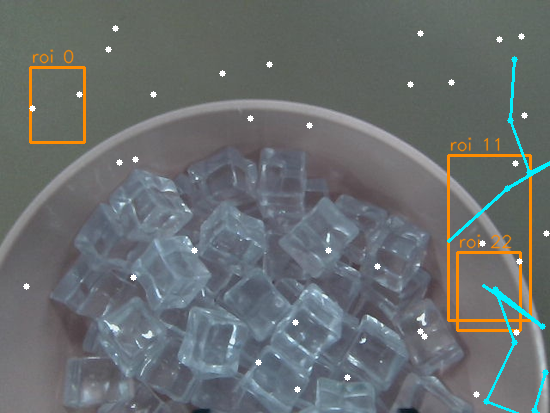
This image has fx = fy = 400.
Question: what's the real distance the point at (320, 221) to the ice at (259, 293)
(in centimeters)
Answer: 4.1 centimeters

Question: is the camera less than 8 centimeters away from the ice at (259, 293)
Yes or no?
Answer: no

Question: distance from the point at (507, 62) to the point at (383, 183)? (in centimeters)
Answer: 14.1 centimeters

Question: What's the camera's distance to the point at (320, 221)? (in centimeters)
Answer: 17.4 centimeters

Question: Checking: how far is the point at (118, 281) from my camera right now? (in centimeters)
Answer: 16.5 centimeters

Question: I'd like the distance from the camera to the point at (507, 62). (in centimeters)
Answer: 23.8 centimeters

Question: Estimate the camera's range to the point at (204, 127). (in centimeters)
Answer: 14.8 centimeters

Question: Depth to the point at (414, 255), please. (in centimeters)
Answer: 17.6 centimeters

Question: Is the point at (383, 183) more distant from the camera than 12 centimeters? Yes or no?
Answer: yes

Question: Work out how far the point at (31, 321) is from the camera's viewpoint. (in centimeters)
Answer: 15.6 centimeters

